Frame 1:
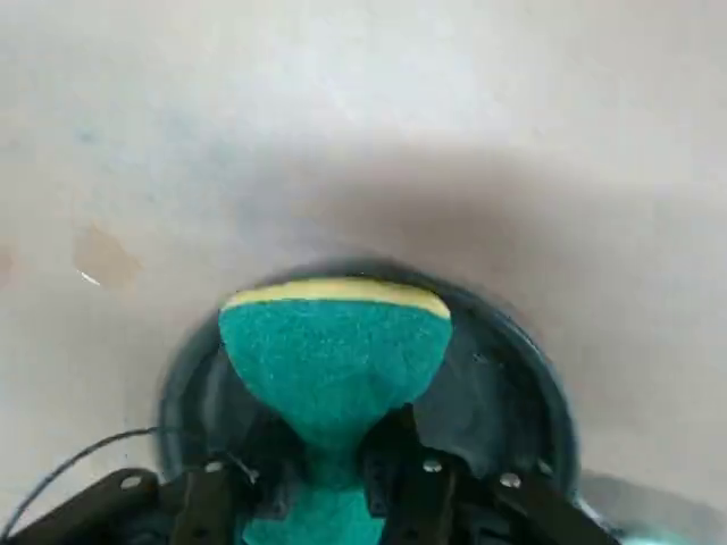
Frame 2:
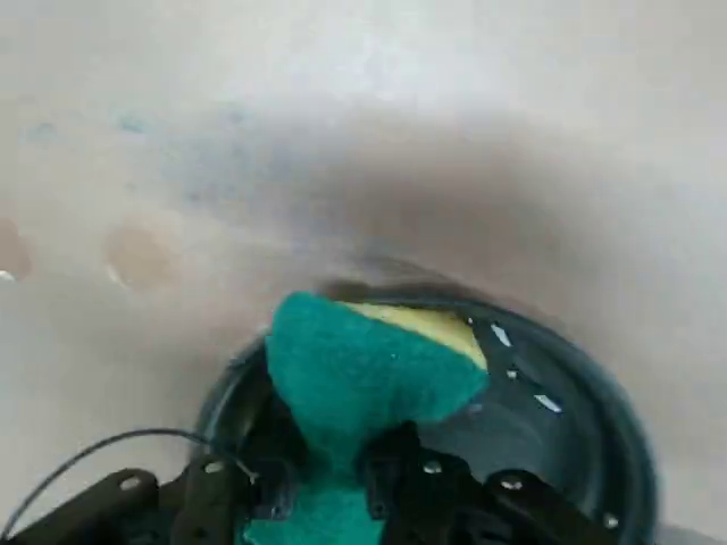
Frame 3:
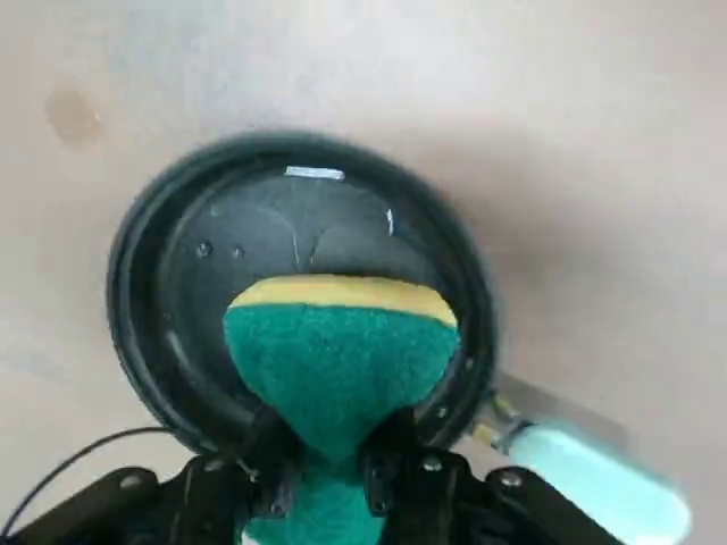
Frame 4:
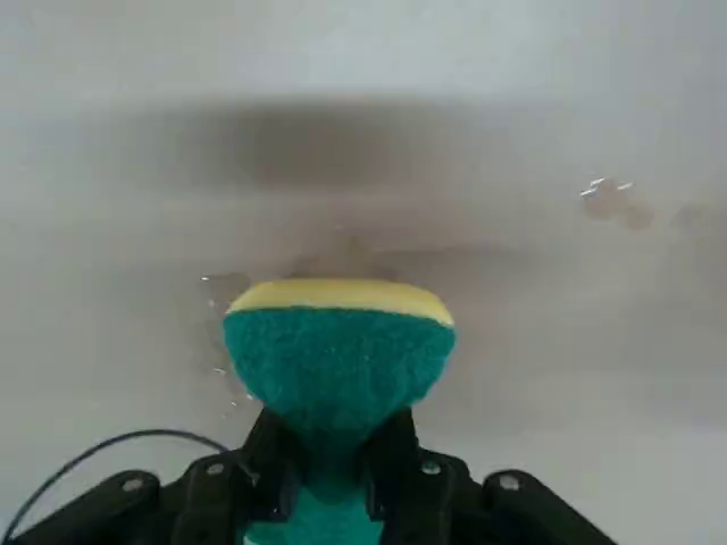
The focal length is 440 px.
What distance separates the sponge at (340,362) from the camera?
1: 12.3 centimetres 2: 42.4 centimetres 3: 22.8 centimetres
1

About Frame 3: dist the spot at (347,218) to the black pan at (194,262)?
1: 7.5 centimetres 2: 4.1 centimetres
1

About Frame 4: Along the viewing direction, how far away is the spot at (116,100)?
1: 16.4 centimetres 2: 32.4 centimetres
1

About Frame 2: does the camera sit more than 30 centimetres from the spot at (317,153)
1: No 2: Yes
1

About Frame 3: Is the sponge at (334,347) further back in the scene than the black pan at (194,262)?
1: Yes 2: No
2

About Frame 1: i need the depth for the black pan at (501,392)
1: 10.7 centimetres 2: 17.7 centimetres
2

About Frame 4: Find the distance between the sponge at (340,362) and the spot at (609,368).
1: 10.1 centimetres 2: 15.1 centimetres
2

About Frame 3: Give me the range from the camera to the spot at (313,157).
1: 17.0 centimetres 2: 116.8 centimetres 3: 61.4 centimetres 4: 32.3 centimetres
1

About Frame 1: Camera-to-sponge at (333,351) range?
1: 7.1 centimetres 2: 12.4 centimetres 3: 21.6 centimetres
2

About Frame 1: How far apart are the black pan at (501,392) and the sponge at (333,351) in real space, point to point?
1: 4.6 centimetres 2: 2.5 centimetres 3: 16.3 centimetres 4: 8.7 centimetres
4

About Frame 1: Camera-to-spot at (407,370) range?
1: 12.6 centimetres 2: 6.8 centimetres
1

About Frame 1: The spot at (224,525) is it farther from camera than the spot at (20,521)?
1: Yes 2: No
2

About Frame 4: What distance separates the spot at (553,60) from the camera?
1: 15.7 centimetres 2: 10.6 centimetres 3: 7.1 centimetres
1

